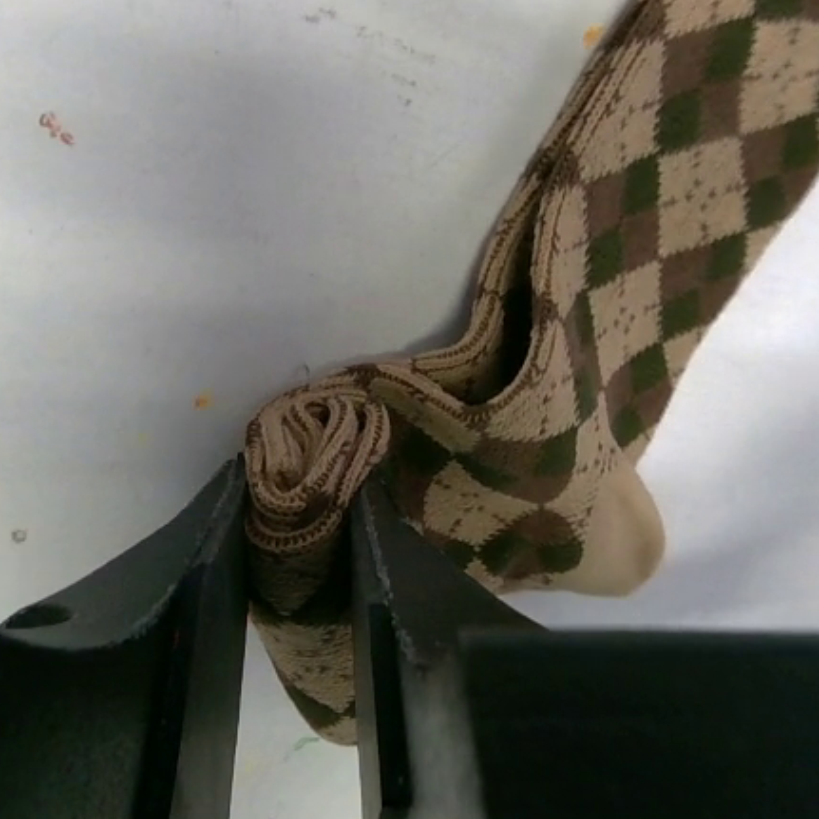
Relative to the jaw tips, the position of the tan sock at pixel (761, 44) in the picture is higher.
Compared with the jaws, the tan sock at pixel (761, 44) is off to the right.
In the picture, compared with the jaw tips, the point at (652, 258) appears higher.
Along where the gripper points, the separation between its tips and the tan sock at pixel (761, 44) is 3.1 inches.
